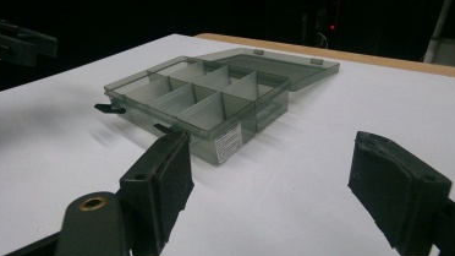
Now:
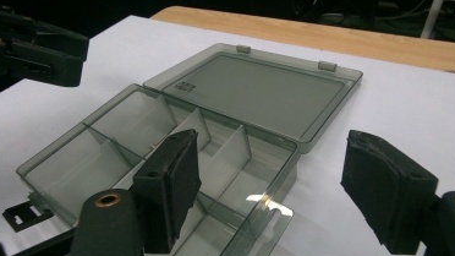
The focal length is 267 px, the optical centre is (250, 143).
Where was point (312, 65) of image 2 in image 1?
[306, 61]
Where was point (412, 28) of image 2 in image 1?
hidden
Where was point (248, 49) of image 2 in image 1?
[262, 52]
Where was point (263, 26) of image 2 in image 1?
[275, 46]
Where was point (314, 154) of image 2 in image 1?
[300, 101]
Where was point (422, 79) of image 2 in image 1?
[380, 70]
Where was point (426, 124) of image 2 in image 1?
[377, 90]
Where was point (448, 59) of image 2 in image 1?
[404, 68]
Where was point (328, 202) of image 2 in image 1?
[305, 120]
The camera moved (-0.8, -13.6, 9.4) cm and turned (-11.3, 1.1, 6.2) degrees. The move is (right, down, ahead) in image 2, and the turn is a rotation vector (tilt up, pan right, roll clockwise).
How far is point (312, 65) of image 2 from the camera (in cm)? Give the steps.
In image 1: (306, 61)
Lens distortion: small
Without the rotation = (306, 61) rotated by (11.3, -1.1, -6.2) degrees = (292, -7)
Disparity in y = -7 − 65 = -72 px
Pixels from centre = -7 − 143 = -150 px
Depth = (focal length × move down − pixels from centre × move ahead) ÷ disparity = (267 × (-13.6) − (-150) × 9.4) ÷ (-72) = (-3631.2 − (-1410)) ÷ (-72) = -2221.2 ÷ (-72) = 30.8 cm
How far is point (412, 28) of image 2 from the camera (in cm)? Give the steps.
In image 1: hidden, so can't triangulate
Depth ≈ 141.6 cm
